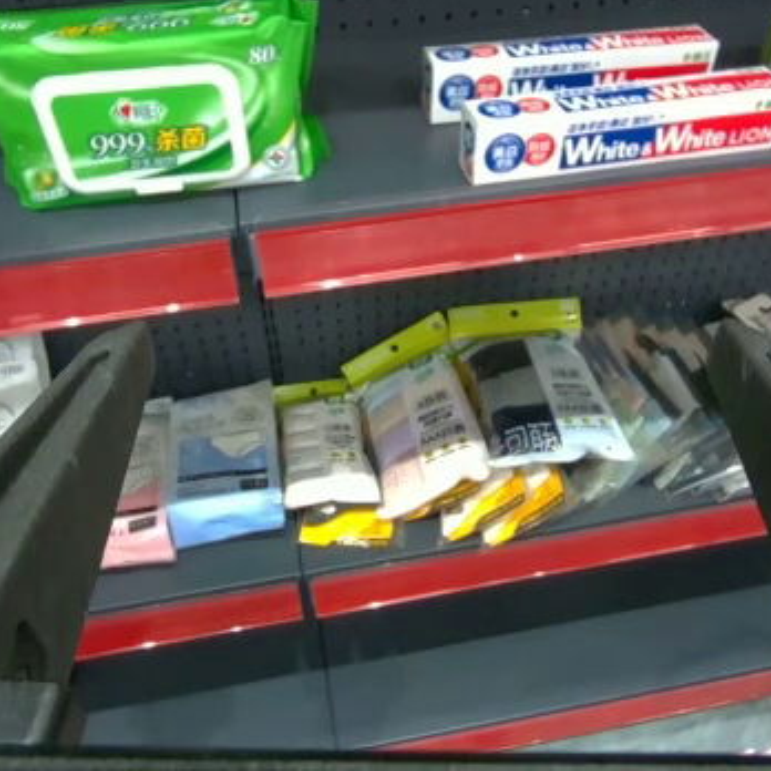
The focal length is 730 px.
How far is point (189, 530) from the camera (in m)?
0.735
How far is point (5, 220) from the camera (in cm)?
45.7
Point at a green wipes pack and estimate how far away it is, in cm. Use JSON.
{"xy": [138, 96], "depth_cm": 41.1}
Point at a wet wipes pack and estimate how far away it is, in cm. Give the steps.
Position in the image: (227, 501)
Edge pixels: (175, 470), (277, 459)
Size in the image = √((277 - 175)² + (470 - 459)²) = 103 px
Physical size ≈ 10.6 cm
Distance = focal length × physical size / size in the image = 730 × 10.6 / 103 = 75.1 cm
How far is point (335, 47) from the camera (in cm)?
63.3
